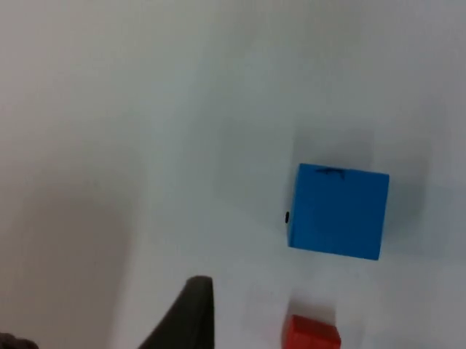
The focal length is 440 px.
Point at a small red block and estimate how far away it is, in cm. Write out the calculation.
Position in the image: (313, 337)
Edges: (285, 331), (337, 331)
Size in pixels = 337 − 285 = 52 px
Real size ≈ 3.3 cm
Distance from the camera = focal length × real size ÷ size in pixels = 440 × 3.3 ÷ 52 = 27.9 cm
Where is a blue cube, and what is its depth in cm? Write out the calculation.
Position in the image: (338, 211)
Edges: (291, 205), (383, 217)
Size in pixels = √((383 − 291)² + (217 − 205)²) = 93 px
Real size ≈ 5.1 cm
Distance from the camera = focal length × real size ÷ size in pixels = 440 × 5.1 ÷ 93 = 24.1 cm
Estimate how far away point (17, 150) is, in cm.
32.7
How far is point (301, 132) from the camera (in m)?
0.303
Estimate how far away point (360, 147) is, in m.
0.298
